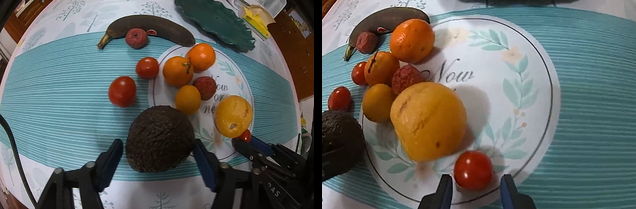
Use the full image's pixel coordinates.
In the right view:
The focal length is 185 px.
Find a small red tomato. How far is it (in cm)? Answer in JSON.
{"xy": [473, 170], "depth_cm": 11.3}
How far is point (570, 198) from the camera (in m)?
0.113
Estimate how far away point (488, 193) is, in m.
0.128
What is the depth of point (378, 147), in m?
0.161
